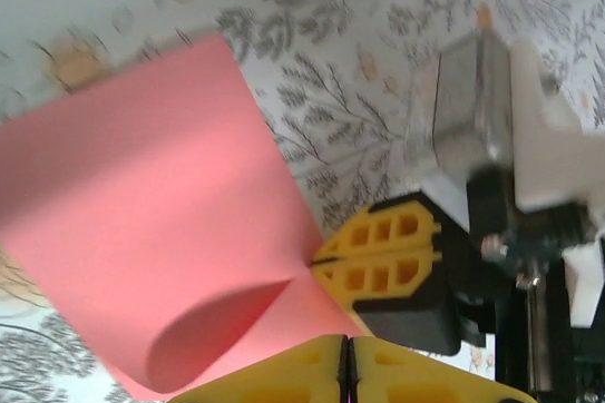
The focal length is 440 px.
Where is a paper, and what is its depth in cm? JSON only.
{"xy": [136, 218], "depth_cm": 15.1}
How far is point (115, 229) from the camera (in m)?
0.15
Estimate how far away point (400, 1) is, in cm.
24.5
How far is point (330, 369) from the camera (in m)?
0.07
